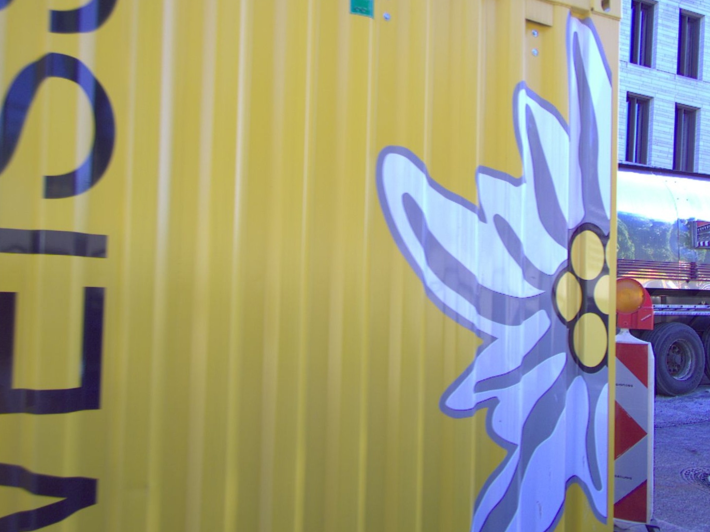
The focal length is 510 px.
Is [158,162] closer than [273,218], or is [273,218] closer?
[158,162]

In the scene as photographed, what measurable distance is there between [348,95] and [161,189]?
65 cm

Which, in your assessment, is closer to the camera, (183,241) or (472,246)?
(183,241)

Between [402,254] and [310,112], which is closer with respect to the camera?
[310,112]

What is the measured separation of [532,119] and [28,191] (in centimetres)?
178

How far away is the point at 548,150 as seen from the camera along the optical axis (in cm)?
209

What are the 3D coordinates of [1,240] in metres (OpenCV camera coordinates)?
(-0.97, -0.07, 1.40)

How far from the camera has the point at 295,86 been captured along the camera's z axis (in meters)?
1.51

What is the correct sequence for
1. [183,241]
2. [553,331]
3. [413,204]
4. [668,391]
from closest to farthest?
[183,241] < [413,204] < [553,331] < [668,391]

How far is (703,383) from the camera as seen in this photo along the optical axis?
772cm

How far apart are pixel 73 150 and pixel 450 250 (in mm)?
1201

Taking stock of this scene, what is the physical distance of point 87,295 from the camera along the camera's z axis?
145 cm

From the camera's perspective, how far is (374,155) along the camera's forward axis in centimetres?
170

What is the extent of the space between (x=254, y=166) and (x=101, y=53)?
483 mm

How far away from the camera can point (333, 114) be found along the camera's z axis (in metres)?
1.81

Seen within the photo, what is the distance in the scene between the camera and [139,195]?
1334 millimetres

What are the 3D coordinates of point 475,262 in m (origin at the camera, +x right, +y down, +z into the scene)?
(0.47, -0.01, 1.99)

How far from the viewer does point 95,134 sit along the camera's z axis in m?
1.49

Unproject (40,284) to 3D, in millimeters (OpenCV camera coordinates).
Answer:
(-760, 45, 1230)

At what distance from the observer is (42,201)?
4.11 ft

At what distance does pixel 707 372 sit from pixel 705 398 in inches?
52.6

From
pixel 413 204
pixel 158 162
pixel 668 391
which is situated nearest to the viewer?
pixel 158 162

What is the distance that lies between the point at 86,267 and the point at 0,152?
32 centimetres
